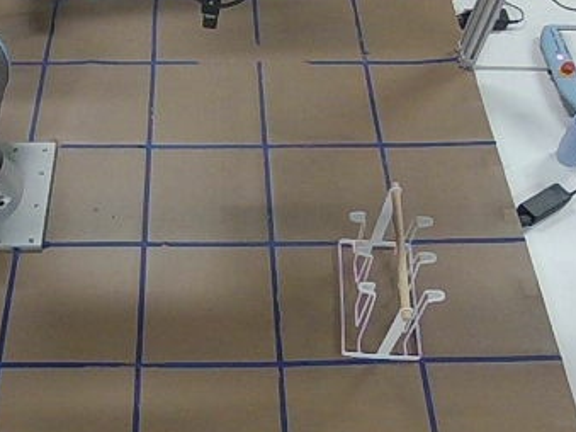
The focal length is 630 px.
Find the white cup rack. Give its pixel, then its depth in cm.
(383, 305), 110.8 cm
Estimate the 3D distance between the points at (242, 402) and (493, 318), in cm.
46.6
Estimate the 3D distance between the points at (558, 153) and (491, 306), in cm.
47.9
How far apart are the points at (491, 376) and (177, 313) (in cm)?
53.9
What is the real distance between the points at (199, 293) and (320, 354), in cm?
23.9
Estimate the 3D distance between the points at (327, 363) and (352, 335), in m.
0.067
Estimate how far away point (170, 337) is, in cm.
108.6
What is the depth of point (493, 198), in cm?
122.2
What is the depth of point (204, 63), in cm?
142.4
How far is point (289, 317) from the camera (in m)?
1.101
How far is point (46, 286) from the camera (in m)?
1.137
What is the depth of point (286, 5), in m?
1.509
